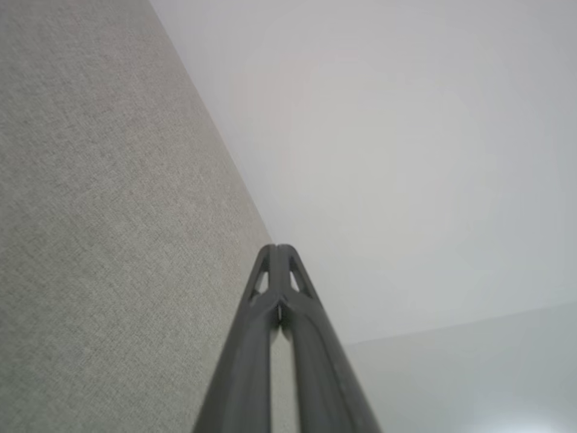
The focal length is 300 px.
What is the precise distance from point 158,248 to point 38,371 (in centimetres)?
9.4

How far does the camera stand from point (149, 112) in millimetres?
245

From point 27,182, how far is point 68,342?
0.266 ft

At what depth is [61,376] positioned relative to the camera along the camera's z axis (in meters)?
0.130

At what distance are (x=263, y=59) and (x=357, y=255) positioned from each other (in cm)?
44.3

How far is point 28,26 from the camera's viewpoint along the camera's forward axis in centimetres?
16.1

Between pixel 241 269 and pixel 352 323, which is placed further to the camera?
pixel 352 323

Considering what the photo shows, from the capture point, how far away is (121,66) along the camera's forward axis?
231mm

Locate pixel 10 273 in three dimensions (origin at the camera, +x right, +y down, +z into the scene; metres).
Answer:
(-0.123, 0.025, 0.123)

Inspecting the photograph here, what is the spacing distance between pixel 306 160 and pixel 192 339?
16.21 inches

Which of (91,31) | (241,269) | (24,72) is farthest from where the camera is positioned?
(241,269)

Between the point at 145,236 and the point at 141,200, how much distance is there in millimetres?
27

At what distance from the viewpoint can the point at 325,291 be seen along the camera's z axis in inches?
29.39

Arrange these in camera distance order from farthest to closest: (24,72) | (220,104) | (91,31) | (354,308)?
1. (354,308)
2. (220,104)
3. (91,31)
4. (24,72)

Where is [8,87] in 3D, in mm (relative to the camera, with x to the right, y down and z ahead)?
(-147, -68, 141)

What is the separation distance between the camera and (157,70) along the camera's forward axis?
0.284 m

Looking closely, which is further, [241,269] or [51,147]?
[241,269]

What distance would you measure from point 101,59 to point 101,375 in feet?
0.713

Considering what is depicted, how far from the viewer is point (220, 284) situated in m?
0.253

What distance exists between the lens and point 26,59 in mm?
155

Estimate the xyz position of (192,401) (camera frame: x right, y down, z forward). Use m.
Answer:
(-0.061, 0.119, 0.186)

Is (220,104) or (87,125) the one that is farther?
(220,104)

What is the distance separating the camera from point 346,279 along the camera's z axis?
0.720m
